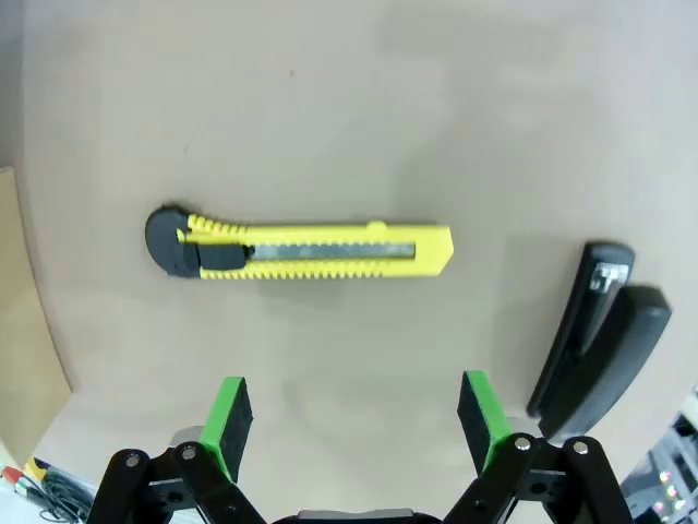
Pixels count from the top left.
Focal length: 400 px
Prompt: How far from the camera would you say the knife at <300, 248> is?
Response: 18.3 centimeters

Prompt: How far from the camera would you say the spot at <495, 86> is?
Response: 15.1 centimeters

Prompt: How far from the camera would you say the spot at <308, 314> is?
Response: 20.6 centimeters

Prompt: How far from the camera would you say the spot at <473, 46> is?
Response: 14.4 centimeters

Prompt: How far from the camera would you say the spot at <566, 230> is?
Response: 18.0 centimeters

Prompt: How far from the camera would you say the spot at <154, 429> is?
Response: 26.1 centimeters

